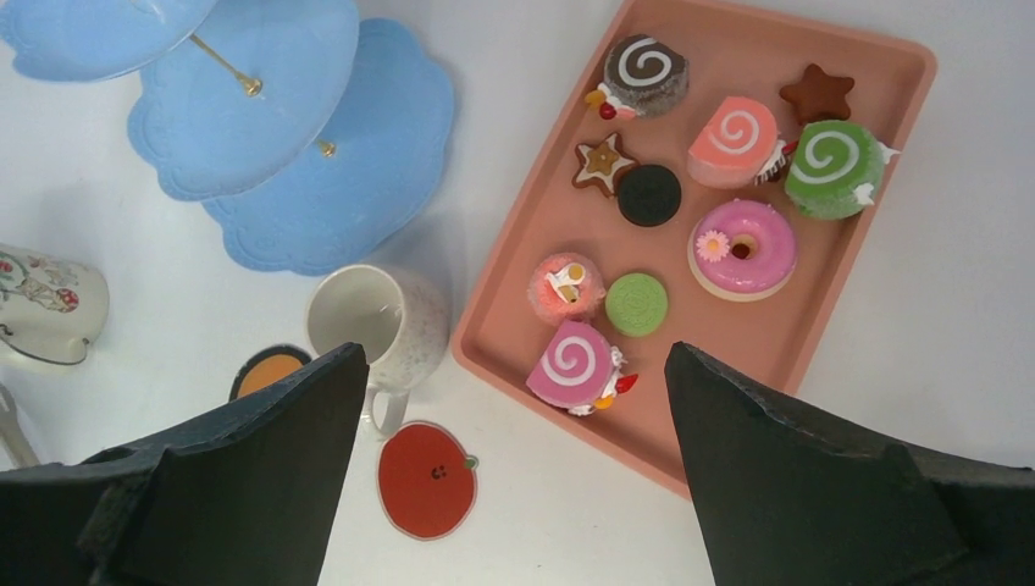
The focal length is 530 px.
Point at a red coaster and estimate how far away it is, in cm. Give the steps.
Position in the image: (425, 469)
Edge pixels: (389, 519), (459, 443)
Span in pixels = sqrt((459 - 389)**2 + (519 - 443)**2) = 103 px
Real span ~ 8.2 cm
Depth = focal length * real span / span in pixels = 530 * 8.2 / 103 = 42.2 cm
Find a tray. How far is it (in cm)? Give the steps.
Position in the image: (759, 43)
Edge pixels: (542, 150), (841, 289)
Span in pixels = sqrt((841 - 542)**2 + (289 - 150)**2) = 330 px
Real span ~ 23.3 cm
Depth = focal length * real span / span in pixels = 530 * 23.3 / 330 = 37.4 cm
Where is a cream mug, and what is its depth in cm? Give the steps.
Position in the image: (375, 304)
Edge pixels: (340, 269), (419, 381)
Span in pixels = sqrt((419 - 340)**2 + (381 - 269)**2) = 137 px
Real span ~ 9.9 cm
Depth = focal length * real span / span in pixels = 530 * 9.9 / 137 = 38.3 cm
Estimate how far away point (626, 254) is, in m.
0.399
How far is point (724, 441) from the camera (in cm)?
10.8
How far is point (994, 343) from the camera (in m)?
0.342
